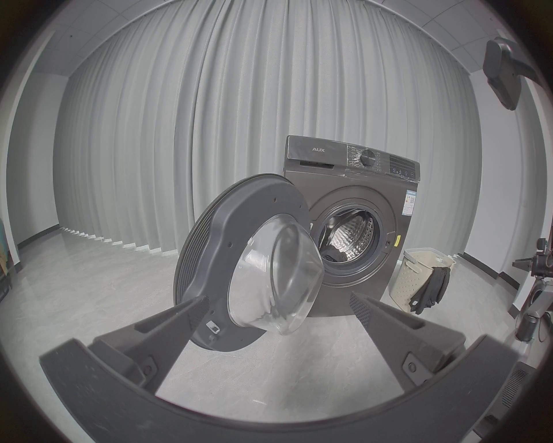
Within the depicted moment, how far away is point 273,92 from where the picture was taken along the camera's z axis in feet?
2.740

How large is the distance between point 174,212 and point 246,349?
105.3 centimetres

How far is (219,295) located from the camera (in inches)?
8.66

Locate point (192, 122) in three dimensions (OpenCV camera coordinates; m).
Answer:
(-0.592, -0.696, 0.858)

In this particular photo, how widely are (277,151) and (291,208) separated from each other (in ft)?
2.451

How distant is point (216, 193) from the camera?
1.027 meters

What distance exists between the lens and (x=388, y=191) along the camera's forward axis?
50.6 centimetres

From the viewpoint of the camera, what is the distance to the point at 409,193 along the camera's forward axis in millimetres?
502

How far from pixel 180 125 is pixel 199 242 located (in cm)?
113.7

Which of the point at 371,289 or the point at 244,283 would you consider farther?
the point at 371,289

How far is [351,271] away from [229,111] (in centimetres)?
121.5

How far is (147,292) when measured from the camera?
72.0 cm

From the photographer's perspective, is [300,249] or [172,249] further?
[172,249]

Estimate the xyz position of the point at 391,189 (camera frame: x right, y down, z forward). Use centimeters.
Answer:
(46.3, -12.6, 50.2)

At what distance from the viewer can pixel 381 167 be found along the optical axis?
0.474m

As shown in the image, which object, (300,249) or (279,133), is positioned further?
(279,133)

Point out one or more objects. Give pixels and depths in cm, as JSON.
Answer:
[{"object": "open door", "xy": [247, 266], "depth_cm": 25.1}]

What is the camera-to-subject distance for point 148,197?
1.031 meters
